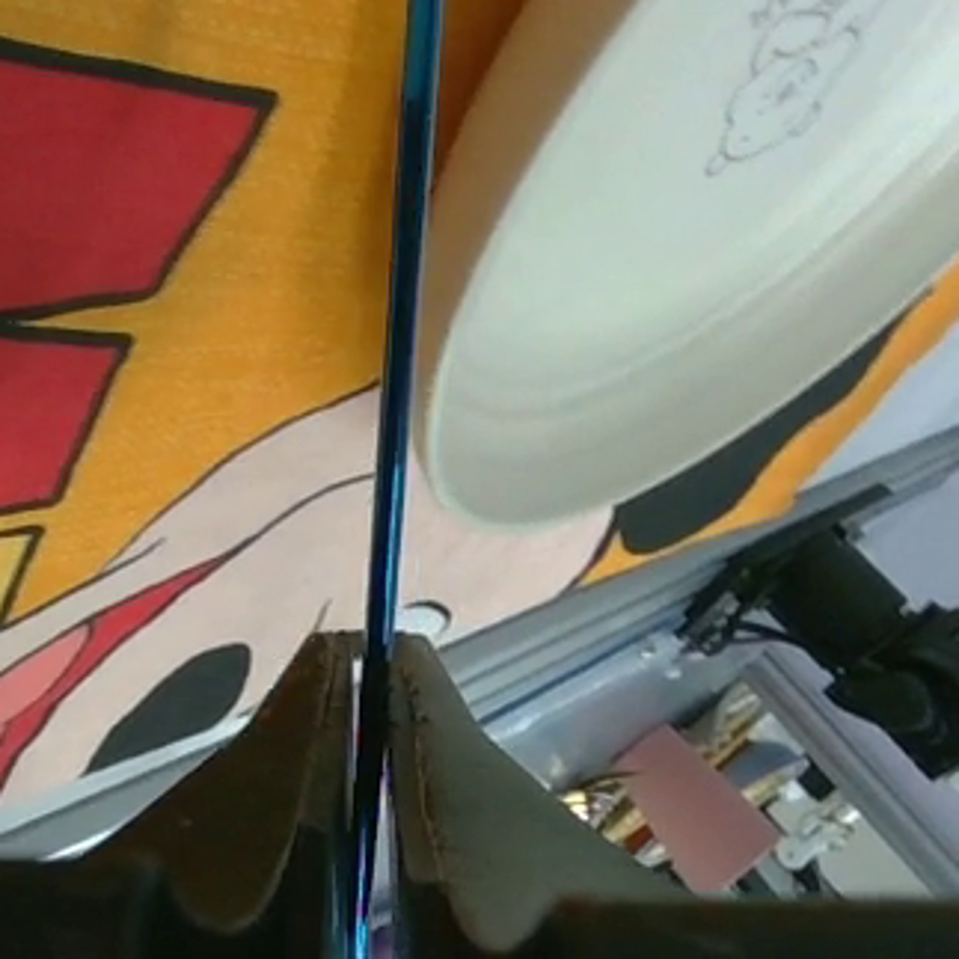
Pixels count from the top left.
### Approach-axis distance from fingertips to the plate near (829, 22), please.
Approximately 11.1 centimeters

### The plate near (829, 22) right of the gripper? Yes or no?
Yes

